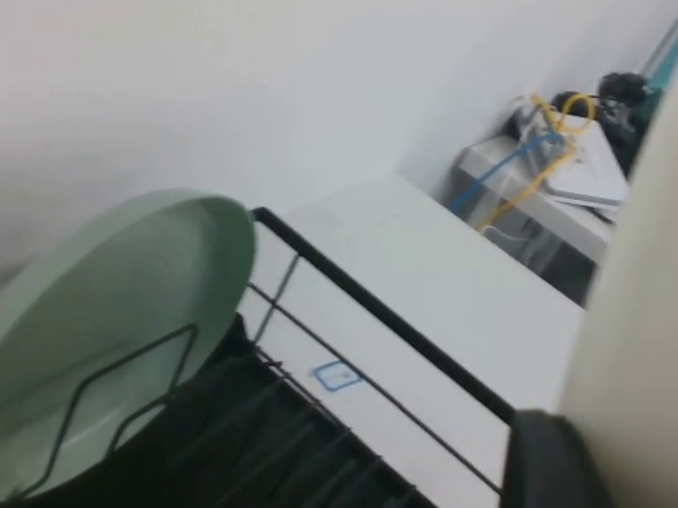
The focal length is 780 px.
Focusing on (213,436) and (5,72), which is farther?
(213,436)

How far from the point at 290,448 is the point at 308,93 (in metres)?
0.268

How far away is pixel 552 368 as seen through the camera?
0.861 metres

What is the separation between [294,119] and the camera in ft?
2.020

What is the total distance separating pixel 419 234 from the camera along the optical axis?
97.1 centimetres

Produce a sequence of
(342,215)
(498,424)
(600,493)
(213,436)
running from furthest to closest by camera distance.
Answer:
(342,215)
(498,424)
(213,436)
(600,493)

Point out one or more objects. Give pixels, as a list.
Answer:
- pale green plate [90,334]

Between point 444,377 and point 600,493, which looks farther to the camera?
point 444,377

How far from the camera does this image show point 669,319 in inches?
3.99

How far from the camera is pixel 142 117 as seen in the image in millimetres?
469

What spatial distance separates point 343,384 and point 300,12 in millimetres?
325

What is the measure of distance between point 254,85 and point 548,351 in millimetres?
508

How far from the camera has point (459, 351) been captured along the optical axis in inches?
31.58

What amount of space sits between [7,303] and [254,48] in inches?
9.91

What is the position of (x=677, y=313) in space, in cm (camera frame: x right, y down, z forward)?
(4.4, 0.8, 10.1)

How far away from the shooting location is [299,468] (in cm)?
52.6

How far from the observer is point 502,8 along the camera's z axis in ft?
2.616

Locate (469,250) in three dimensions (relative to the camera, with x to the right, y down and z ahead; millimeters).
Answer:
(168, -4, 1000)
